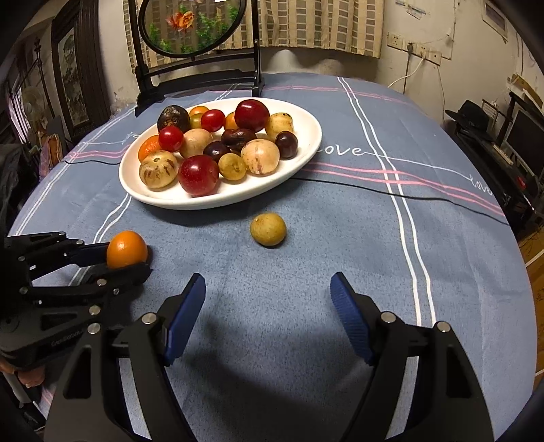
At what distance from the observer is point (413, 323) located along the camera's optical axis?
0.109 metres

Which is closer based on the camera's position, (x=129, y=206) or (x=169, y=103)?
(x=129, y=206)

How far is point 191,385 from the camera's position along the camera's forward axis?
95mm

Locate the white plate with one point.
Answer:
(306,143)

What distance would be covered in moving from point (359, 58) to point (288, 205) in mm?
1094

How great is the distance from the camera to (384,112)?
1.059ft

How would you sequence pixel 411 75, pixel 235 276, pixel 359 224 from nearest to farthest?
pixel 235 276
pixel 359 224
pixel 411 75

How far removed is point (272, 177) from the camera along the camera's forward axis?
0.536ft

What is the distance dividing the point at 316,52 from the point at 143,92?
85.8cm

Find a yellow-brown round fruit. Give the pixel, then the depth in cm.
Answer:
(268,228), 15.2 cm

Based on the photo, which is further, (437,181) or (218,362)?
(437,181)

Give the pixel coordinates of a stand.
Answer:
(193, 30)

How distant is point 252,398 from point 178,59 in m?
1.410

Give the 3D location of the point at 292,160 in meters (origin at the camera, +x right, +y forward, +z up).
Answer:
(0.025, 0.221, 0.068)

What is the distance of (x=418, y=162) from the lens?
21.9cm

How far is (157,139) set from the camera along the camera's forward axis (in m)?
0.215

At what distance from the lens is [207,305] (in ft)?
0.434

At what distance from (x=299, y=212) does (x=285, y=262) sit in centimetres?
5.0

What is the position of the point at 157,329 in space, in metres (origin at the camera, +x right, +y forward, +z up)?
(-0.045, 0.068, -0.044)

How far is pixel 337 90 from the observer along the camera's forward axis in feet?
1.319
